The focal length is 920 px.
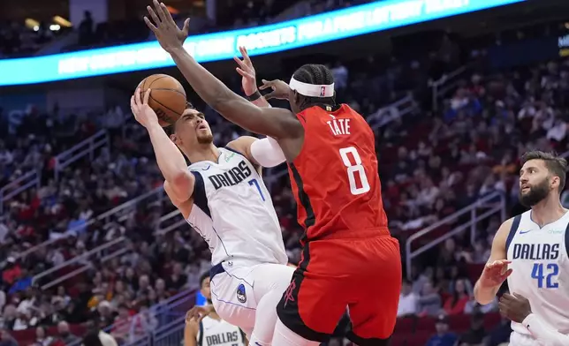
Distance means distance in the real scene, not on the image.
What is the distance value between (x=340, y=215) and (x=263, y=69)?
19701 millimetres

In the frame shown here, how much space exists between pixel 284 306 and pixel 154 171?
16853mm

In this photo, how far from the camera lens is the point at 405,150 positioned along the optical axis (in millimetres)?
17203

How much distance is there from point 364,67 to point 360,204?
1883 centimetres

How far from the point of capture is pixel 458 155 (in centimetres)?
1627

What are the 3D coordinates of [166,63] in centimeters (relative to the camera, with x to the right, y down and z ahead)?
(-293, -274, 2288)

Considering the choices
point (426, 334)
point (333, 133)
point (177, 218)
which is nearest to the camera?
point (333, 133)

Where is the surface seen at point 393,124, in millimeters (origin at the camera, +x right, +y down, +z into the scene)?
(2274, -1004, 19172)

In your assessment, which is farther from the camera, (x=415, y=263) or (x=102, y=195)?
(x=102, y=195)

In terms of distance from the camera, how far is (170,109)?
5.80m

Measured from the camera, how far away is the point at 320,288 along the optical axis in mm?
4555

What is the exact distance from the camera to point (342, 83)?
2127cm

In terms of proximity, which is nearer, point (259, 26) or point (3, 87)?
point (259, 26)

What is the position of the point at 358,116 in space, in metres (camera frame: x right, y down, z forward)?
(0.40, -0.31, 4.93)

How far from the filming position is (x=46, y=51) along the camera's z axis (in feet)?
83.0

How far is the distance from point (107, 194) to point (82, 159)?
342 cm

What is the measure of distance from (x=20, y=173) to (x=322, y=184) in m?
19.5

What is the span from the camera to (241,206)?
5656 millimetres

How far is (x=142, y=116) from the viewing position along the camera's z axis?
5.57 m

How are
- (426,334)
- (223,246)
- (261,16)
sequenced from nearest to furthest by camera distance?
(223,246), (426,334), (261,16)

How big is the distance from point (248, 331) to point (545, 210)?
2169 mm

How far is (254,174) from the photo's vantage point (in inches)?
230

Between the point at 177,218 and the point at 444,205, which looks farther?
the point at 177,218
